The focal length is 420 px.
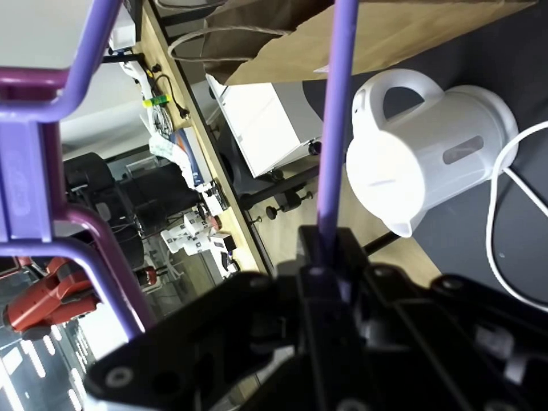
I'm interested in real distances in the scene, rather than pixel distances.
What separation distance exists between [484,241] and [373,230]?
1394mm

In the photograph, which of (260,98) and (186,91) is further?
(186,91)

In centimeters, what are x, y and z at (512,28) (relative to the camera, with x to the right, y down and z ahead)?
(27.4, -20.4, 49.9)

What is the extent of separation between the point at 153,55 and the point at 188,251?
852 mm

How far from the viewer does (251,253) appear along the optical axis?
165.2 cm

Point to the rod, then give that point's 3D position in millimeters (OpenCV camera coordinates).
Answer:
(337, 113), at (21, -31, 141)

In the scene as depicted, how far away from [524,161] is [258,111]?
96.7cm

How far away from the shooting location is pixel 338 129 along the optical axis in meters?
0.142

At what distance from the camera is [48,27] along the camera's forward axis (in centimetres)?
183.2

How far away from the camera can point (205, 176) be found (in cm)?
167.1

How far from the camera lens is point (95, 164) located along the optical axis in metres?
2.118

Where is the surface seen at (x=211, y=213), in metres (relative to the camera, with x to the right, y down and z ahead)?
(-0.269, 0.036, 1.781)

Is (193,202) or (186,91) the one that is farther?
(193,202)

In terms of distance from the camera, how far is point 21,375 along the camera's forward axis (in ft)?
11.945

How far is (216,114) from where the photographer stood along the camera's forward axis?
7.525ft

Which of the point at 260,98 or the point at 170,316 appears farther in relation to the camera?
the point at 260,98

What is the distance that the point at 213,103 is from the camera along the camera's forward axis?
7.485 feet

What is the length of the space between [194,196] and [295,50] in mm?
1480
